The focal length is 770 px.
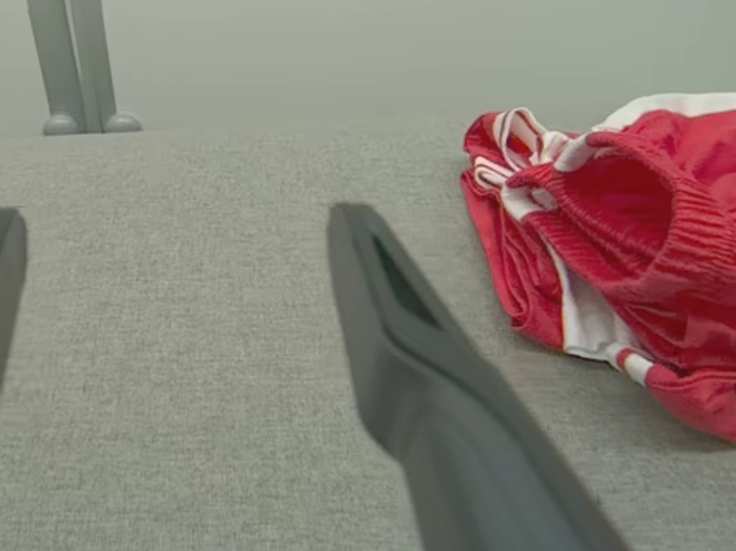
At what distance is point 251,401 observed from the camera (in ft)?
1.00

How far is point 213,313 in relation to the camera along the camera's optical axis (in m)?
0.34

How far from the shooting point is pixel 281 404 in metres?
0.30

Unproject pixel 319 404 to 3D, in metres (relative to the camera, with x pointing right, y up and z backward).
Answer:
(-0.019, -0.049, -0.306)

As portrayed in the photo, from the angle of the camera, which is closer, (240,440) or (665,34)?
(240,440)

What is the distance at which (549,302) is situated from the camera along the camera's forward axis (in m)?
0.35

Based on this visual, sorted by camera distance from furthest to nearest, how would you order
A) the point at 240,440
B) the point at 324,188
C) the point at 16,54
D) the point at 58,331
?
1. the point at 16,54
2. the point at 324,188
3. the point at 58,331
4. the point at 240,440

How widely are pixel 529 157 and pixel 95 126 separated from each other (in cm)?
52.9

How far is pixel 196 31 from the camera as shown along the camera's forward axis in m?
0.73

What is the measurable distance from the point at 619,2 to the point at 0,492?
713 mm

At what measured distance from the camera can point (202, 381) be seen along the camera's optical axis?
0.31 meters

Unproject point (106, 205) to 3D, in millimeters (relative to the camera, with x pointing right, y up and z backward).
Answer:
(-141, 37, -403)

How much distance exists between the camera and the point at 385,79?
0.79 meters

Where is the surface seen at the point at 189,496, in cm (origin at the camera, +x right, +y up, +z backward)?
(-6.1, -7.7, -27.1)

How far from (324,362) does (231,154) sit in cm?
18.5

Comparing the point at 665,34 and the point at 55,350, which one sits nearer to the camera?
the point at 55,350

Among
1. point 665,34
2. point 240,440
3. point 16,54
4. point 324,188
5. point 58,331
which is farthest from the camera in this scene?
point 665,34

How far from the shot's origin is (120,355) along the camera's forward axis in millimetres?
313

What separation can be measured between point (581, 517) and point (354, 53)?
734 mm

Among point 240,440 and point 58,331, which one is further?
point 58,331

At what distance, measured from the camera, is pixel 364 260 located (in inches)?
3.92

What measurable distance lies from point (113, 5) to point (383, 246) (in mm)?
693

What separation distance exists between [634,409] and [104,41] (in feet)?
1.97
